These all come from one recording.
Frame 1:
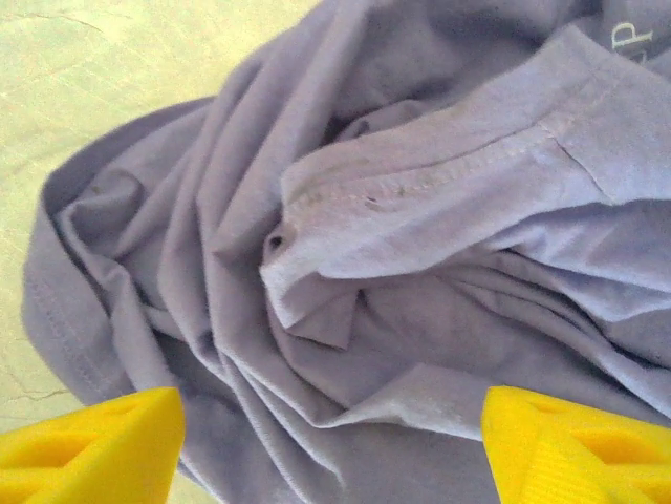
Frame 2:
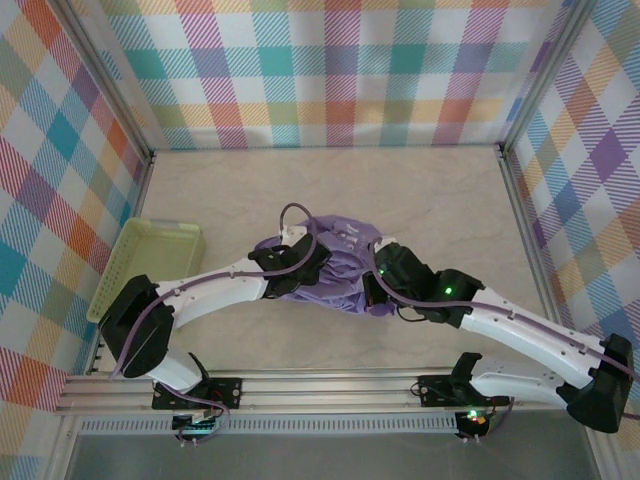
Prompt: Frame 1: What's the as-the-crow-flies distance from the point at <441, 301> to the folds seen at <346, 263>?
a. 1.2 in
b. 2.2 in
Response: b.

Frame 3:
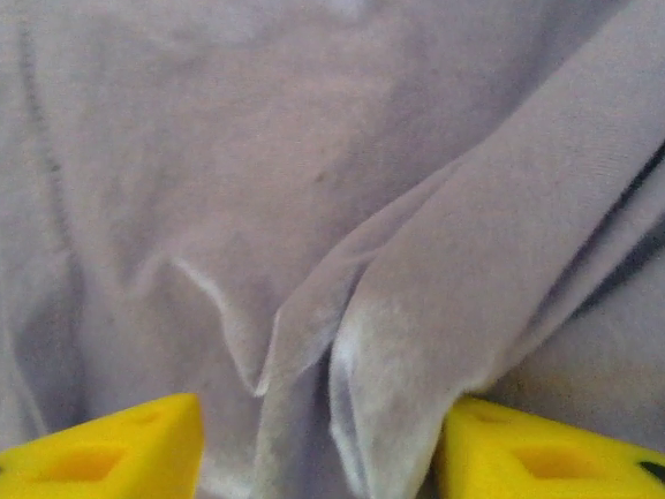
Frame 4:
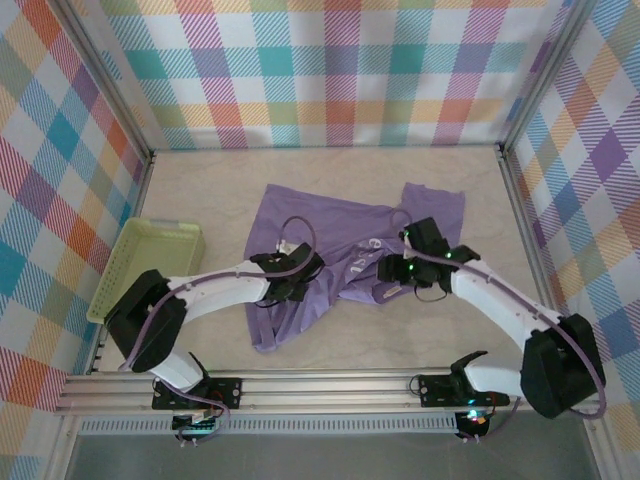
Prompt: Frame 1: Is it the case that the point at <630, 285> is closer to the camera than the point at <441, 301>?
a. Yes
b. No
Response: a.

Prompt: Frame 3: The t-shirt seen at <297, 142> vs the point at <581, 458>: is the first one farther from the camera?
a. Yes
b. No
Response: a.

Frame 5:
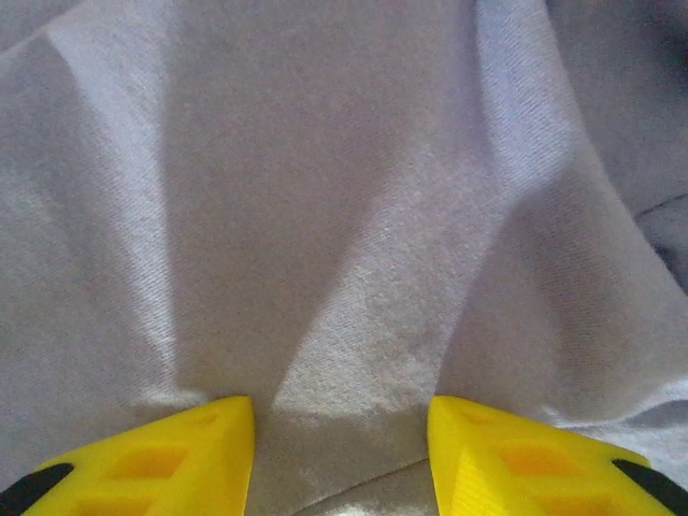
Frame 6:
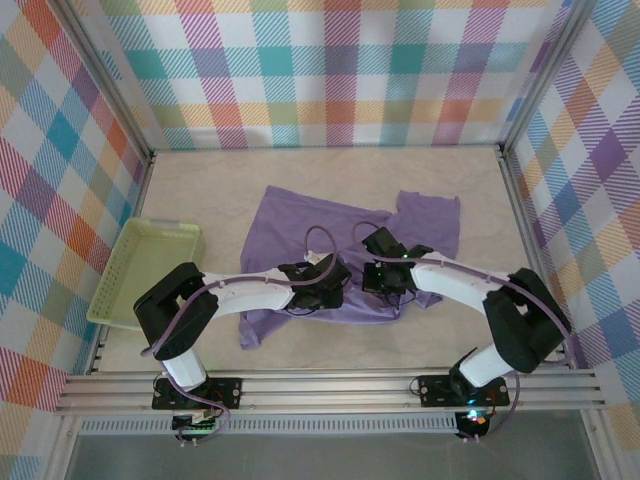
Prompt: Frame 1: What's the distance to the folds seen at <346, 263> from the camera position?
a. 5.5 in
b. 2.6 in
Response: a.

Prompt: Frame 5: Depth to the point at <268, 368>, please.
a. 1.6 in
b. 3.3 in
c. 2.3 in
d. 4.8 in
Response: b.

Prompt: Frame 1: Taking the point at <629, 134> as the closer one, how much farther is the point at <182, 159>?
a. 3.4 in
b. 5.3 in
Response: a.

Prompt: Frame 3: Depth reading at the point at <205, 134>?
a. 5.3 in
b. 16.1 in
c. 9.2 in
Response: a.

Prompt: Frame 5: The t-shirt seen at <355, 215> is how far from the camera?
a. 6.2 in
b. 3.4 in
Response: b.

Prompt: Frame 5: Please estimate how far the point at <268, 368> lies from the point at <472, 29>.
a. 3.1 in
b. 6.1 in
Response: a.

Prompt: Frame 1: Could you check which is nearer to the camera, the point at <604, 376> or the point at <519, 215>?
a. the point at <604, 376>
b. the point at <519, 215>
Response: b.

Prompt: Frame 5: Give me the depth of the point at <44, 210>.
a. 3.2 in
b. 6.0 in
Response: a.

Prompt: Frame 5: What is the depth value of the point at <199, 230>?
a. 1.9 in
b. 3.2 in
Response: b.

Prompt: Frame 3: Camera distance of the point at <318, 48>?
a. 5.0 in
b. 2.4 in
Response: a.

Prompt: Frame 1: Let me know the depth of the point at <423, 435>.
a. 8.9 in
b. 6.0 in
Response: b.

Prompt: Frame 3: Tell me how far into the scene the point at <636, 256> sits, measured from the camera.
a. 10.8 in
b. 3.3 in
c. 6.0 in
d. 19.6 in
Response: b.

